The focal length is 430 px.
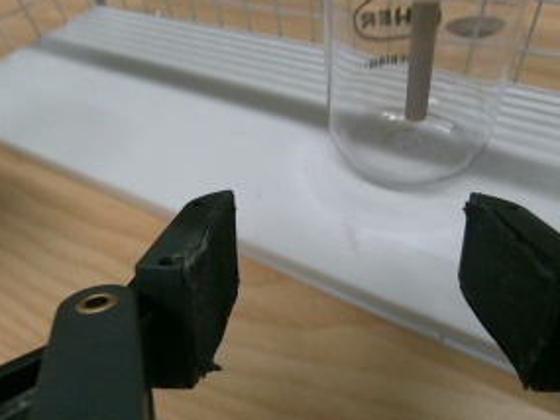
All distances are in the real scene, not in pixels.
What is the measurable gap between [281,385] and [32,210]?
164mm

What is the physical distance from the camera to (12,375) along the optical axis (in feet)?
0.217

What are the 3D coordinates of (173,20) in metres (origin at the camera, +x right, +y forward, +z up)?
(-0.079, 0.329, 0.143)

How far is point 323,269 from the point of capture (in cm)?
16.3

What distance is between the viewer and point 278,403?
0.488ft

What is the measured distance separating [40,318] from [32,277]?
2.4cm

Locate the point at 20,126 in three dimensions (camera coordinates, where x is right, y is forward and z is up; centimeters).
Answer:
(-15.1, 26.2, 4.9)

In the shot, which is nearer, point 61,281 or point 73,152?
point 61,281

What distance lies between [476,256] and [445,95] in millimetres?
80

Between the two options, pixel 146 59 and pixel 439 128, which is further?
pixel 146 59

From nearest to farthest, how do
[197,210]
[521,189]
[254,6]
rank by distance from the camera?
1. [197,210]
2. [521,189]
3. [254,6]

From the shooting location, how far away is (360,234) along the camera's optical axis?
0.171 m

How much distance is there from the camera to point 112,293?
0.071 metres

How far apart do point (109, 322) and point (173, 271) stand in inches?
0.48

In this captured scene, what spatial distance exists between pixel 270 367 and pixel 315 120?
125mm

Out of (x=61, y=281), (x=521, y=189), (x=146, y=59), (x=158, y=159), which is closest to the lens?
(x=521, y=189)

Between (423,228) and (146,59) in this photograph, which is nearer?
(423,228)

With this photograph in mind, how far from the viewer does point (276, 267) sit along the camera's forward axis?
18.1 centimetres

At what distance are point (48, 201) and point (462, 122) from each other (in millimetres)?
209

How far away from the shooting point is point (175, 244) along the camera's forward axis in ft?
0.259

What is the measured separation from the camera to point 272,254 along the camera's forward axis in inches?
6.81

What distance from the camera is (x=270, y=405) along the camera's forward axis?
5.86 inches

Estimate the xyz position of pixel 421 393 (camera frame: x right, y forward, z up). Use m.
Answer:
(0.049, 0.143, -0.063)
